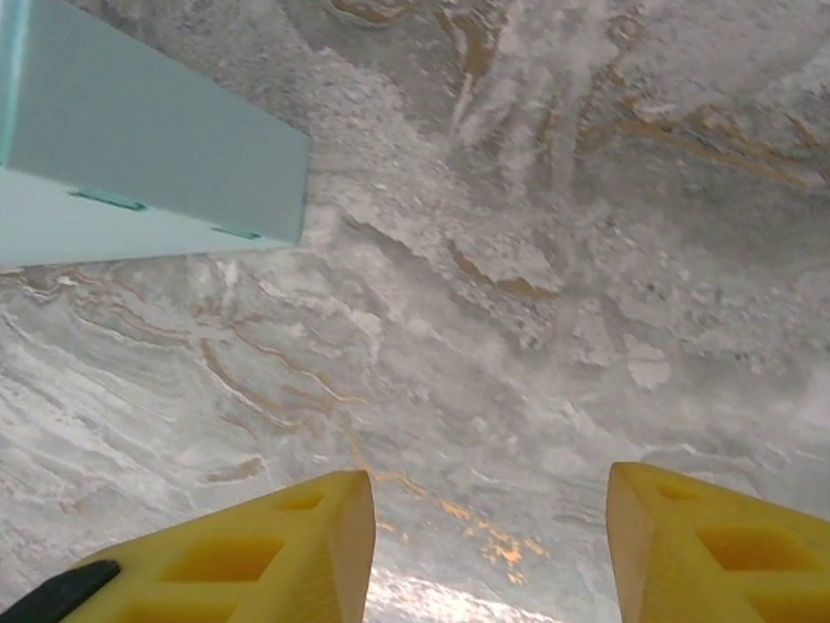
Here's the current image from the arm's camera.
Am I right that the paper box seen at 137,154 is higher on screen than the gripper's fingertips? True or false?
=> true
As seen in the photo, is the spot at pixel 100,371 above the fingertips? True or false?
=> true
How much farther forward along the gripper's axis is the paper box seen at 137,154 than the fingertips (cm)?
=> 7.7
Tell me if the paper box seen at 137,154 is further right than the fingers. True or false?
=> false
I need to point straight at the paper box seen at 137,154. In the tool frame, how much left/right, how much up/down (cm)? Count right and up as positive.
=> -8.7, 3.5
